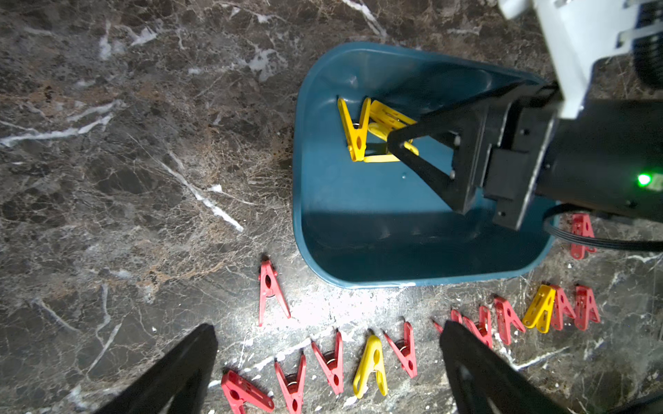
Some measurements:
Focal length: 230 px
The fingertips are 5.3 inches off the table.
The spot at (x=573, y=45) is 5.5 inches above the table.
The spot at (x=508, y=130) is 4.6 inches above the table.
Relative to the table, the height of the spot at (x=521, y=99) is 4.7 inches.
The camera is 8.8 inches above the table.
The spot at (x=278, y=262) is 0.0 inches above the table.
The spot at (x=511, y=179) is 4.8 inches above the table.
